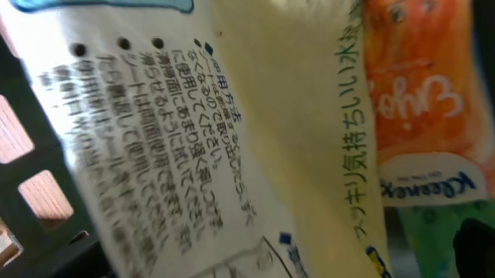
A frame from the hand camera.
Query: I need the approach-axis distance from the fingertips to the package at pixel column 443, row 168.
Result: 13 millimeters
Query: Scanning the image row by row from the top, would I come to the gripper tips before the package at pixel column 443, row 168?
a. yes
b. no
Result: b
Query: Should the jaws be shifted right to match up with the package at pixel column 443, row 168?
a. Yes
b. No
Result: a
